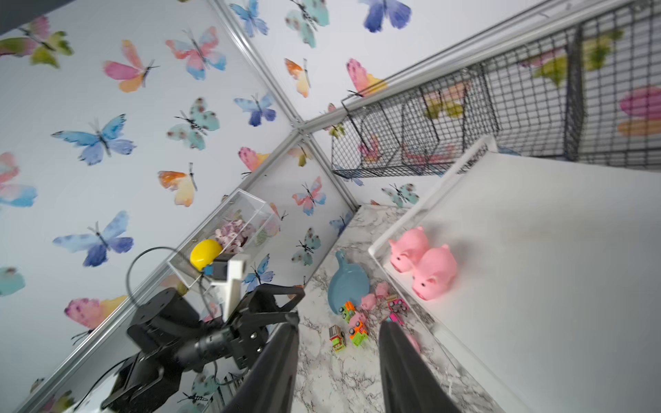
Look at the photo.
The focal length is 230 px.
Input: What is the forward (approach-axis) distance from the jaw tips to the pig at 434,270 in mm? Roughly is fine. Leave out the unit.
Output: 99
Input: Estimate how far the pig at 434,270 sits to the left or right of the gripper tips. Use mm. Roughly is fine.
Output: 90 to the right
